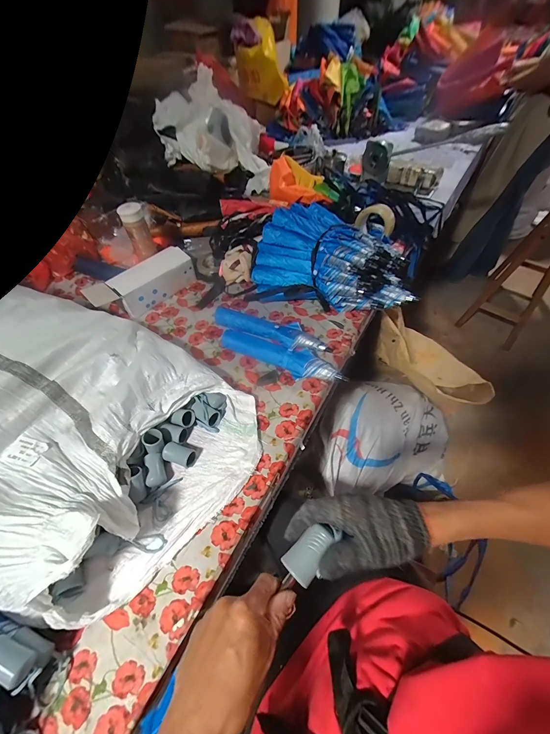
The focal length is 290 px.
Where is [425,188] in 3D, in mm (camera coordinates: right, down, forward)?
(504, -598, 1039)

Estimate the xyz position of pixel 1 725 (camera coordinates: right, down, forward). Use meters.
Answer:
(-0.360, 0.471, 0.341)

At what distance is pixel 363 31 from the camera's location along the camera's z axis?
1.554 m

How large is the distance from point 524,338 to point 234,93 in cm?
185.8

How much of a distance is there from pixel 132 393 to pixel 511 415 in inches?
66.56

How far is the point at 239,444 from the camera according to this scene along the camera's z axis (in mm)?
590

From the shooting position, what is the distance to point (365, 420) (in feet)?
3.208

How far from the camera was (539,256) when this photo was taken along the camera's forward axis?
5.965 feet

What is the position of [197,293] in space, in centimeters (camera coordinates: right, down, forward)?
(-23.9, -21.9, 88.3)

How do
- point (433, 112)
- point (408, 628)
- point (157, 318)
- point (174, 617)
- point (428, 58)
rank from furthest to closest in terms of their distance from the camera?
point (433, 112)
point (428, 58)
point (157, 318)
point (174, 617)
point (408, 628)

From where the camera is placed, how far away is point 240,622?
240 millimetres

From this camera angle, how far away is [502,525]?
30.5cm

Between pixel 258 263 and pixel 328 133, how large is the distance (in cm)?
85.7

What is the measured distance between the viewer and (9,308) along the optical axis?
1.884ft

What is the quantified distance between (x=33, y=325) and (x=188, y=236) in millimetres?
567

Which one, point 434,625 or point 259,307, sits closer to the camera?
point 434,625

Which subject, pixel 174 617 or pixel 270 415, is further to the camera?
pixel 270 415

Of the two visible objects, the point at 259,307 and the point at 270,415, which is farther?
the point at 259,307

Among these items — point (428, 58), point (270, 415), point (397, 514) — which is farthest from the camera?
point (428, 58)

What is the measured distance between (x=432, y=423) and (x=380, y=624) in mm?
887

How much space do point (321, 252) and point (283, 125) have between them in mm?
935

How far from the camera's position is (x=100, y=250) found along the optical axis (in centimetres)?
97.3

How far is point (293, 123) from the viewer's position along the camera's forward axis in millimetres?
1272
